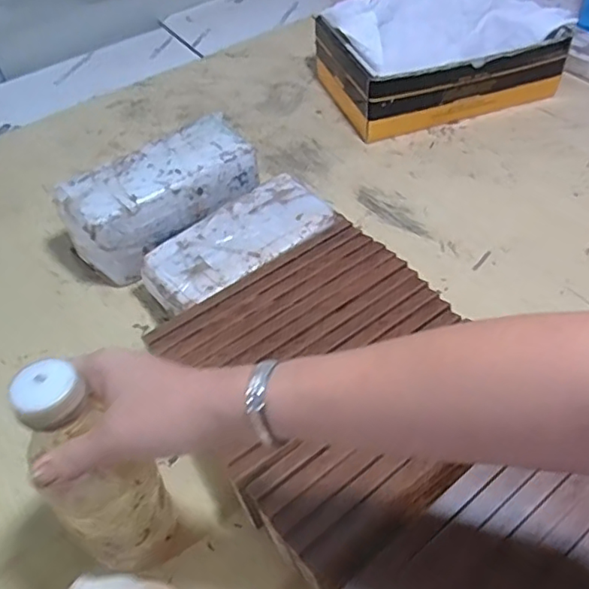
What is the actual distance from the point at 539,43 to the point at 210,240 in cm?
53.3

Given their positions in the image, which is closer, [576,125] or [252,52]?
[576,125]

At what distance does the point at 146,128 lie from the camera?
0.921 m

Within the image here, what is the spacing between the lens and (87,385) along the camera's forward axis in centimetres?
34.3

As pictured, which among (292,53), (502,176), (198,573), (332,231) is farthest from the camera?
(292,53)

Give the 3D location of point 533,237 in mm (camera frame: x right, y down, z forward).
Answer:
(276, -66, 671)

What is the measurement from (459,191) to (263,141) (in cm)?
29.7

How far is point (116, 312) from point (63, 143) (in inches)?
14.96

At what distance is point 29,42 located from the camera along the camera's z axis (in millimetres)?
1054

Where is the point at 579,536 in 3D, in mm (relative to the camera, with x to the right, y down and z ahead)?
(191, 162, 390)

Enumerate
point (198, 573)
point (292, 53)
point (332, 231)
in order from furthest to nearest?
point (292, 53)
point (332, 231)
point (198, 573)

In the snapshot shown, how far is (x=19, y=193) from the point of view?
0.812m

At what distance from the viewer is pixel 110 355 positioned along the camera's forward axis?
357 millimetres

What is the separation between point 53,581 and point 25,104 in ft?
2.806

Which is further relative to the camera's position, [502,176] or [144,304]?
[502,176]

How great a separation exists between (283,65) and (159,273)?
57.1 cm

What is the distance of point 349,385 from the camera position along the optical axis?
0.283m

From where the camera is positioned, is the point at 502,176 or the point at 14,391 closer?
the point at 14,391

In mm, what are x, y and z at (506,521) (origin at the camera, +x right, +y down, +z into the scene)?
(146, 156, 400)

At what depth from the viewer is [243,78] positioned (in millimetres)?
1001

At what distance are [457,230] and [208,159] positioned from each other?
0.997 feet

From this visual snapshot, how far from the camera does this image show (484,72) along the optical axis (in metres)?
0.797

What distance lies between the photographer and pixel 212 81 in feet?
3.295
